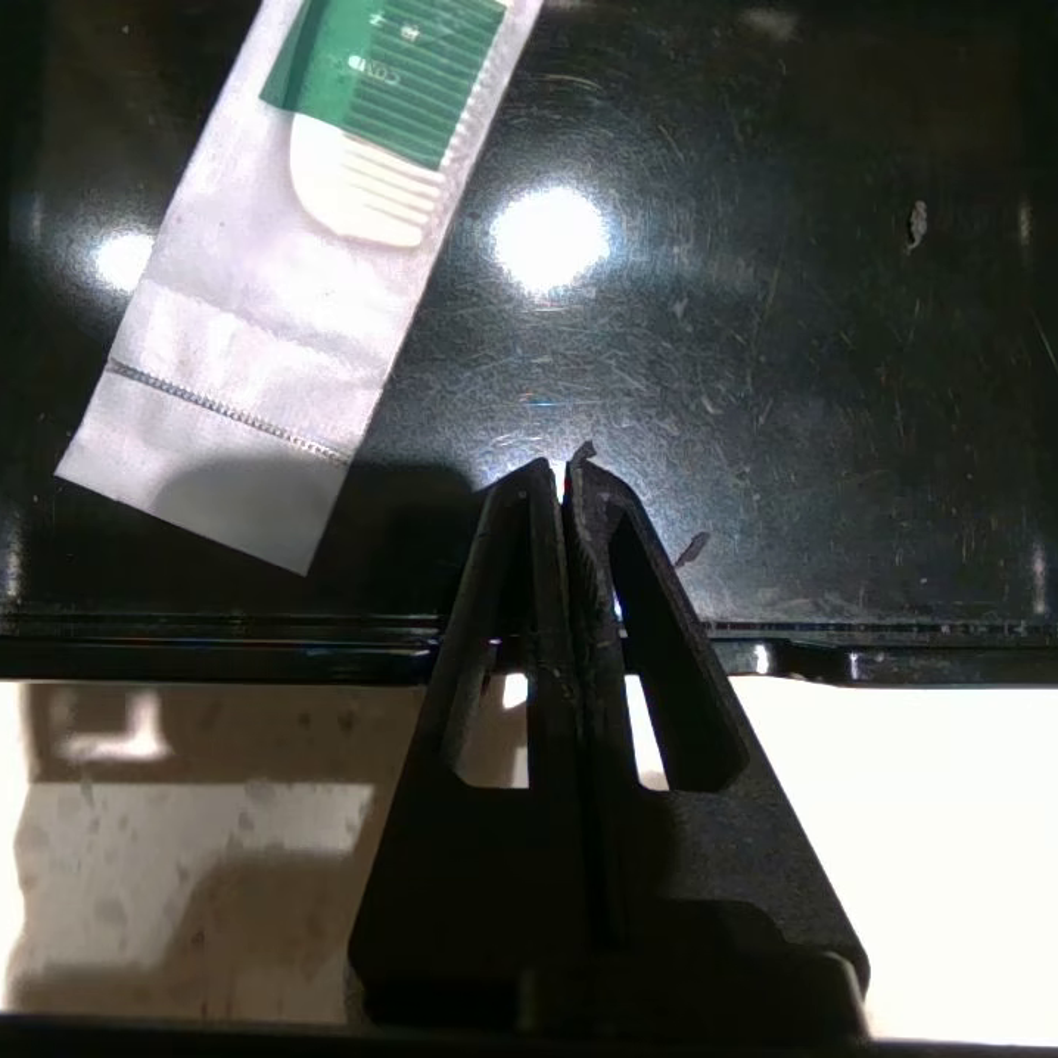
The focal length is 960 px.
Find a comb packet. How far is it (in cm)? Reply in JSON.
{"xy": [273, 279], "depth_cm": 14.6}
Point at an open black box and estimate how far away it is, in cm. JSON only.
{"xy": [861, 370], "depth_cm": 14.8}
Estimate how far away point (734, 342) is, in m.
0.15
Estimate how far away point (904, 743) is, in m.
0.15
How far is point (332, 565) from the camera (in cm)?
14.5
